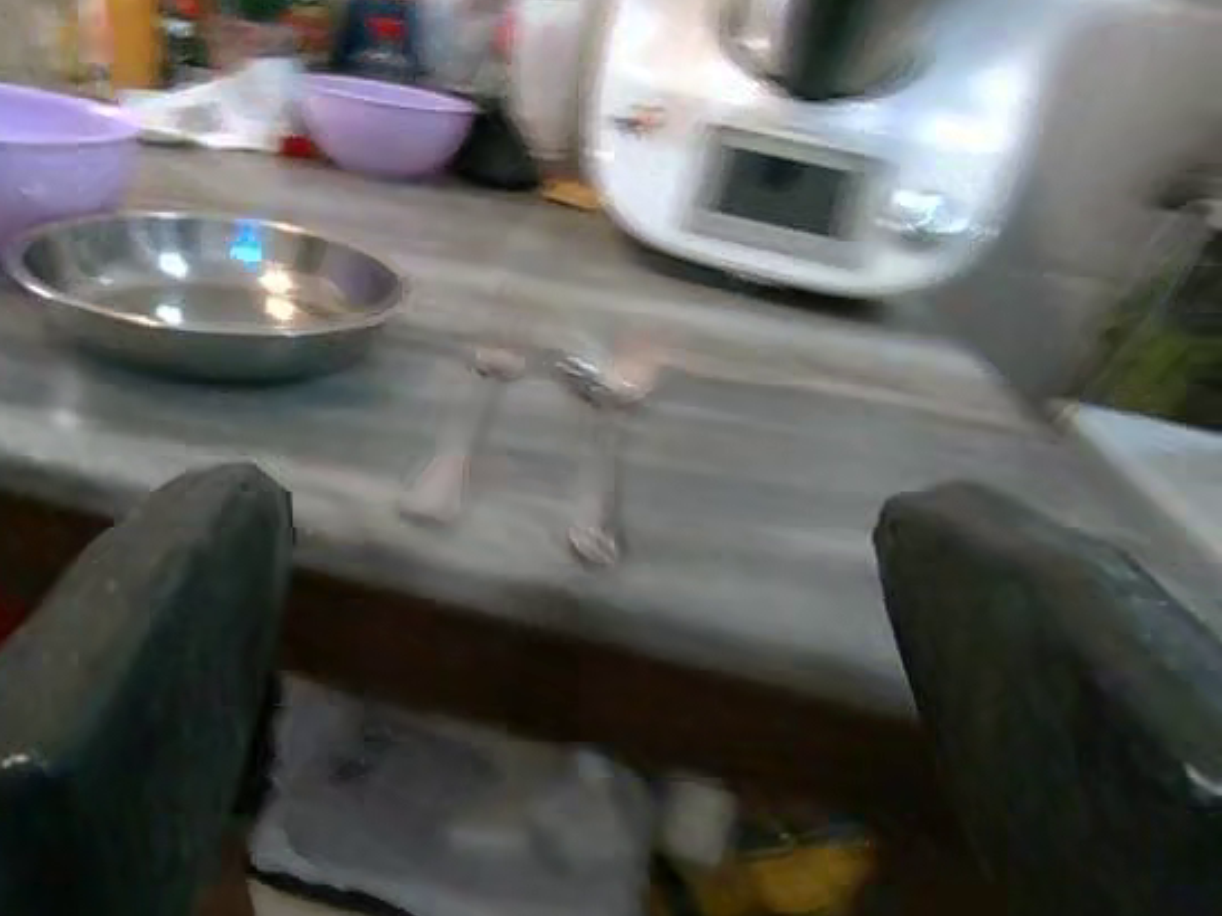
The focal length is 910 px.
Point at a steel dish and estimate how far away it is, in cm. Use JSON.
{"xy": [206, 291], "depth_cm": 41.9}
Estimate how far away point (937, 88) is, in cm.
64.8
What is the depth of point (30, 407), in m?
0.316
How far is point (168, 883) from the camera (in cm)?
7.1
